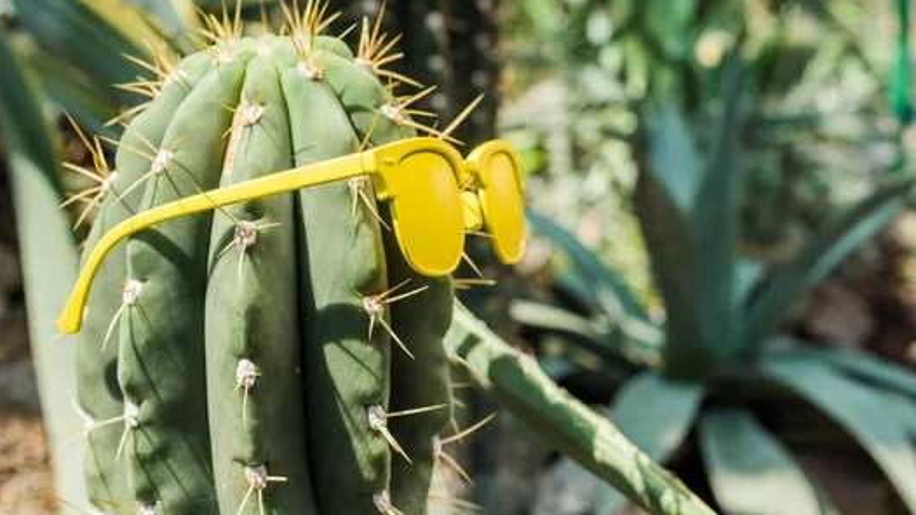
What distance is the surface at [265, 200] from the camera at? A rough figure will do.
62 centimetres
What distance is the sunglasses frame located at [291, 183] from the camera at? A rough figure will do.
61 centimetres
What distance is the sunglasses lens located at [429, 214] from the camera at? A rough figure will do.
63 centimetres
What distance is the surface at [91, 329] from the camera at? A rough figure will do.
66 centimetres
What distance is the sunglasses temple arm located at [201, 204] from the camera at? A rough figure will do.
62 centimetres
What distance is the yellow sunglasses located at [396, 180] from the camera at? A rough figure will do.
62 centimetres
